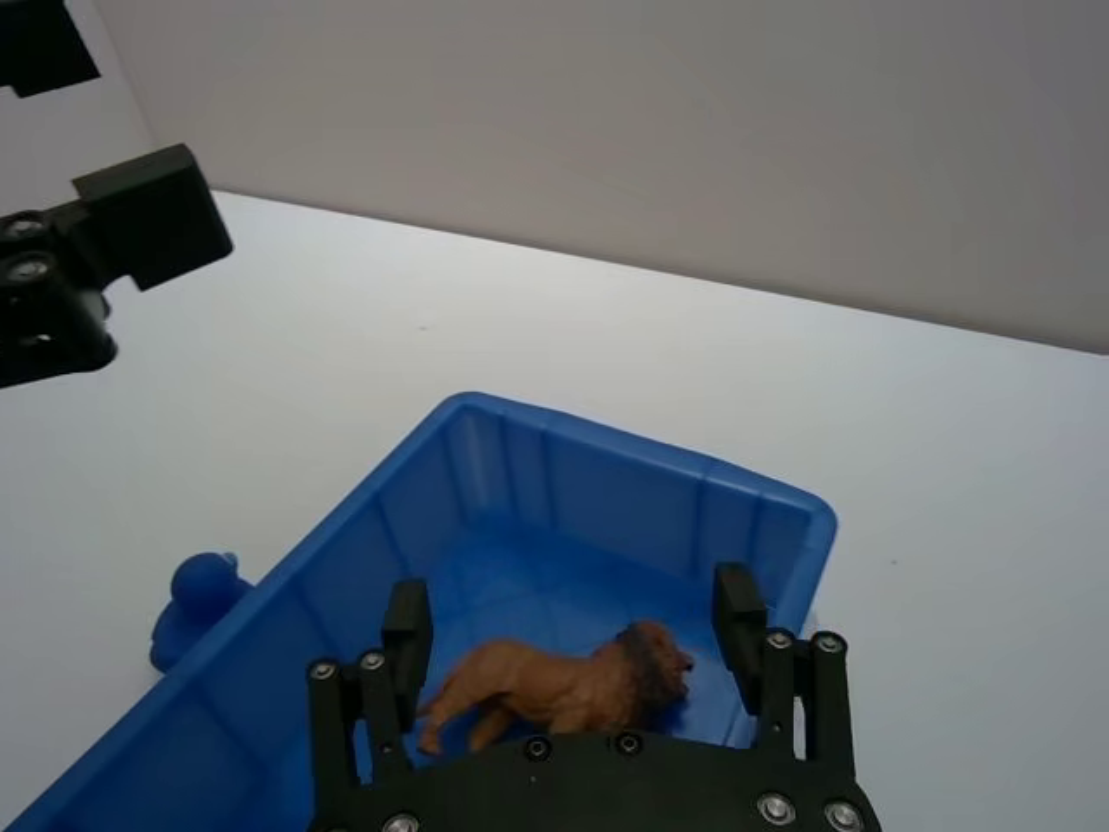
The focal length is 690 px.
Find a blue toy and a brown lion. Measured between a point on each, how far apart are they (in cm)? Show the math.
Blue toy: at (196, 598), depth ≈ 28.8 cm
Brown lion: at (564, 685), depth ≈ 25.1 cm
Difference in the image plane ≈ 15.7 cm
Depth difference = 28.8 − 25.1 = 3.7 cm
Total distance = √(difference in the image plane² + depth difference²) = √(15.7² + 3.7²) = 16.1 cm
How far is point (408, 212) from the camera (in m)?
0.624
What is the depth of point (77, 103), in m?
0.648
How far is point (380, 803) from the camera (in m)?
0.103
